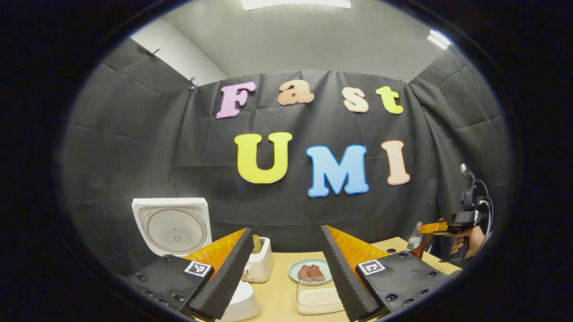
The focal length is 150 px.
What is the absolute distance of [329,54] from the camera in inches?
70.49

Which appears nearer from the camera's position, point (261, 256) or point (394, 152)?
point (261, 256)

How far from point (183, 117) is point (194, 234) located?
3.457ft

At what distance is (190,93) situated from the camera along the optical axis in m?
1.036

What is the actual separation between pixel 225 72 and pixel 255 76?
1.994 m

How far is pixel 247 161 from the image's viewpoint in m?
0.895

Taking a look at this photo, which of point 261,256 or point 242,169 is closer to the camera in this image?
point 261,256

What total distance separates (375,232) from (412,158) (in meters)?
0.589

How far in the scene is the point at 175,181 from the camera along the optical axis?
0.892 metres

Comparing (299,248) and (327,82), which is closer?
(299,248)

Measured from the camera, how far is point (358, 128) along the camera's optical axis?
849 millimetres

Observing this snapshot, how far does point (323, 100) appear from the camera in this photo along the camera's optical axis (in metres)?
0.922

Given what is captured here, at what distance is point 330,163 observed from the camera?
0.847 m

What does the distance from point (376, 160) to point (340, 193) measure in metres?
0.320

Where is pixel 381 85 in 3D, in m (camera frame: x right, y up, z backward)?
(0.731, 0.665, -0.847)

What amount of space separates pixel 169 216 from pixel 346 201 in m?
0.859

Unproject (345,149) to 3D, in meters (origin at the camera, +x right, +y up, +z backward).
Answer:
(0.354, 0.077, -0.850)

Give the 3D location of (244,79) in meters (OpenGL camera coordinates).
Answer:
(-0.337, 0.744, -1.017)

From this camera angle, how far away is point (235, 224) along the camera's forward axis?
0.842 metres

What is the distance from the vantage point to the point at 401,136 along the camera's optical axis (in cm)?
76.2

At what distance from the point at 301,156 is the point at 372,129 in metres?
0.499

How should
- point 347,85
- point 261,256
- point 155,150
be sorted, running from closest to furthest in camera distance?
point 261,256, point 155,150, point 347,85

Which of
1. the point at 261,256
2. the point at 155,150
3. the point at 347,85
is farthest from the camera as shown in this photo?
the point at 347,85
